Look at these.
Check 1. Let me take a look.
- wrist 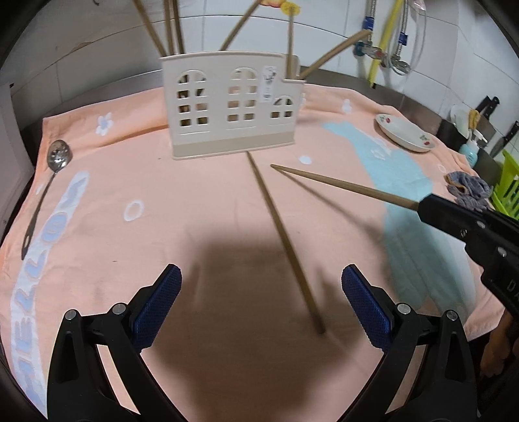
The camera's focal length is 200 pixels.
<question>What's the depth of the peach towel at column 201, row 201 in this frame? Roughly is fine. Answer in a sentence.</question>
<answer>Along the camera's viewing axis, the peach towel at column 201, row 201 is 20 cm out.</answer>
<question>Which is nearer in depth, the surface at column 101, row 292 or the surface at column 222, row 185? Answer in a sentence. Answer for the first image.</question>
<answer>Between the surface at column 222, row 185 and the surface at column 101, row 292, the nearer to the camera turns out to be the surface at column 101, row 292.</answer>
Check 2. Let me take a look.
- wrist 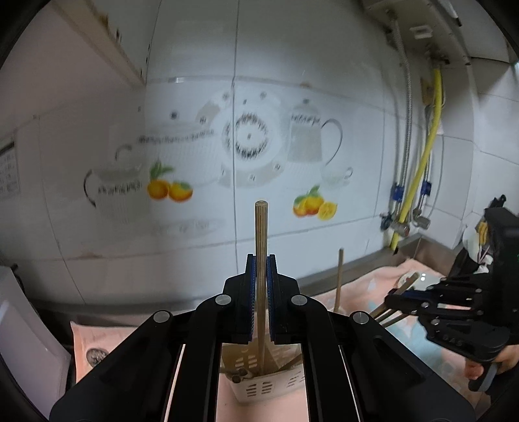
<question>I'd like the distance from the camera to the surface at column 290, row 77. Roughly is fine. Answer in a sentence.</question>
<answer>The depth of the surface at column 290, row 77 is 26 cm.</answer>
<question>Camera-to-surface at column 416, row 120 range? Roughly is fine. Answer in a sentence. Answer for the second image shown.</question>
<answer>The depth of the surface at column 416, row 120 is 39 cm.</answer>
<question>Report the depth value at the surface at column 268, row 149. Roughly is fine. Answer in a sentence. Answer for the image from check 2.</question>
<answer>The surface at column 268, row 149 sits 29 cm from the camera.</answer>
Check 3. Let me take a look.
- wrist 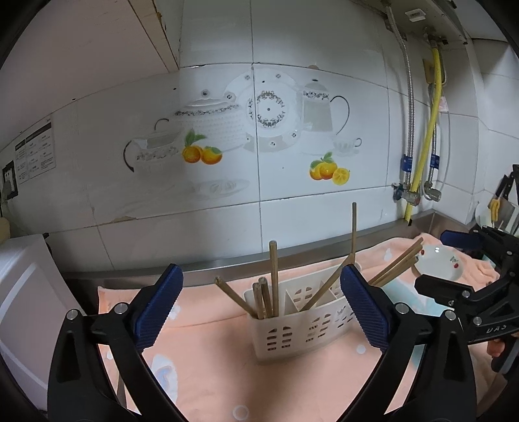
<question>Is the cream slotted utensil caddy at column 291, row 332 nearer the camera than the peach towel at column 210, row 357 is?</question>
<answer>yes</answer>
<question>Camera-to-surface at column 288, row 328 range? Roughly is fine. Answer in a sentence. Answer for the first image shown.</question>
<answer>The distance from the camera to the surface at column 288, row 328 is 12 cm.</answer>
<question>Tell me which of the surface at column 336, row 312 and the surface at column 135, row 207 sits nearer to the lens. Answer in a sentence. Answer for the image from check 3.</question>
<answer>Comparing the surface at column 336, row 312 with the surface at column 135, row 207, the nearer to the camera is the surface at column 336, row 312.</answer>
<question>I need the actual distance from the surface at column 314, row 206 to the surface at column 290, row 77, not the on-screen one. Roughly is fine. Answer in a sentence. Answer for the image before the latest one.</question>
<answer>The distance from the surface at column 314, row 206 to the surface at column 290, row 77 is 22 cm.</answer>
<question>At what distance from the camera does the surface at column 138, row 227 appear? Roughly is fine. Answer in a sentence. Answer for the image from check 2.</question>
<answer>Looking through the camera, the surface at column 138, row 227 is about 25 cm away.</answer>
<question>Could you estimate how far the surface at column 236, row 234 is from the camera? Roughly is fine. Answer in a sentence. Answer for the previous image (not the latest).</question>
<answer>The camera sees the surface at column 236, row 234 at a depth of 31 cm.</answer>
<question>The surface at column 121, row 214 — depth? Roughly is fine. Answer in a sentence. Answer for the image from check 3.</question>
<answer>The distance from the camera to the surface at column 121, row 214 is 30 cm.</answer>
